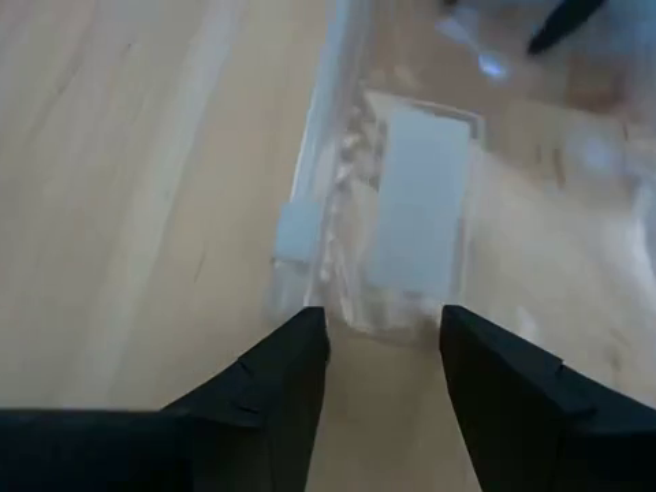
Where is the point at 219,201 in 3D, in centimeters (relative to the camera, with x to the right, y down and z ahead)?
(-2.8, -1.1, 11.3)

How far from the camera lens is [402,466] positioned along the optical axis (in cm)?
9.7

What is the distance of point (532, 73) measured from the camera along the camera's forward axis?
5.28 inches

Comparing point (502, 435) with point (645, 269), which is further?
point (645, 269)

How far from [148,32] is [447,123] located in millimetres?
90

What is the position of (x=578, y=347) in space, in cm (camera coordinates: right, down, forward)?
(6.2, 2.5, 10.9)

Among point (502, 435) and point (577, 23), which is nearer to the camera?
point (502, 435)

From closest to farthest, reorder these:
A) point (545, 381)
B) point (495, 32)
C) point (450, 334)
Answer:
point (545, 381) → point (450, 334) → point (495, 32)

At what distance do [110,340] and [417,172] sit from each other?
87mm

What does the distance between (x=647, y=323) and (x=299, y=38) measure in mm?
123

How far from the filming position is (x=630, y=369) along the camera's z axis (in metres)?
0.108

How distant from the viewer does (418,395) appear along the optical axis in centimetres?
10.2

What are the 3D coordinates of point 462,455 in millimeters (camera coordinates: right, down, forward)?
(30, 48, 99)

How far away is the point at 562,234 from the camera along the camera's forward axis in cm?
11.8

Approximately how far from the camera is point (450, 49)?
0.134 meters

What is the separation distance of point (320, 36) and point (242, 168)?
49 millimetres

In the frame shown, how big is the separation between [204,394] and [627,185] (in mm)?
126

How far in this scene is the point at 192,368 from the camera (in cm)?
10.0

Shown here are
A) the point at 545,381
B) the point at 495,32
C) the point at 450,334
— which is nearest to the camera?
the point at 545,381

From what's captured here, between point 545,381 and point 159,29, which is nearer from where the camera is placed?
point 545,381

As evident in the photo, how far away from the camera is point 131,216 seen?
0.361 feet

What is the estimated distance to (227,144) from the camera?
0.118 m

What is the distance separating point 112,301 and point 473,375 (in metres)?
0.081
